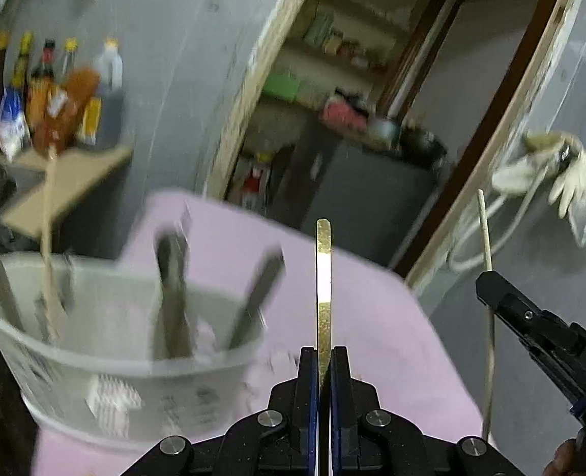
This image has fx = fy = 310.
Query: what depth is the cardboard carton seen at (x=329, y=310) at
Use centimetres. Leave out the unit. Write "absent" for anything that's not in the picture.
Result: absent
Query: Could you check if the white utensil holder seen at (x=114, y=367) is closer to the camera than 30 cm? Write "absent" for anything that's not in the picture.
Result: yes
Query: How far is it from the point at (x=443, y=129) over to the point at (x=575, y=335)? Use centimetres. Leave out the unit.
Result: 145.0
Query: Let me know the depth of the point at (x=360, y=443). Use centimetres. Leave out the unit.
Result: 6.4
